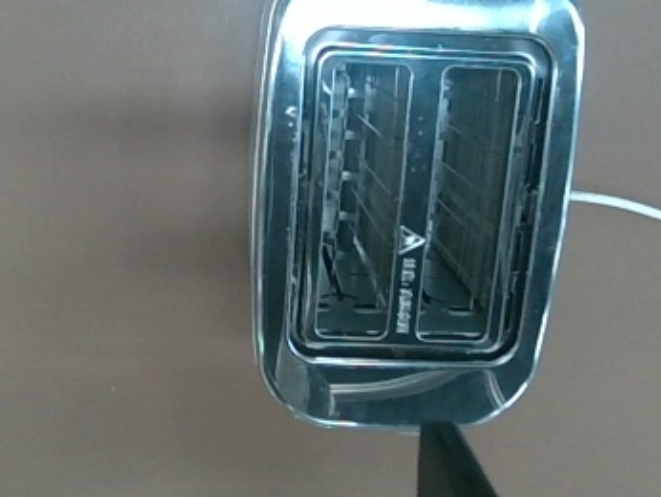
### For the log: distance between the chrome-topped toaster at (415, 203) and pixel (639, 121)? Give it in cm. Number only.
27.0

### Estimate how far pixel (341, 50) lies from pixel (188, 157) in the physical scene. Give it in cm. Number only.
21.7

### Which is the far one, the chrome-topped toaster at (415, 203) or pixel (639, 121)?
pixel (639, 121)

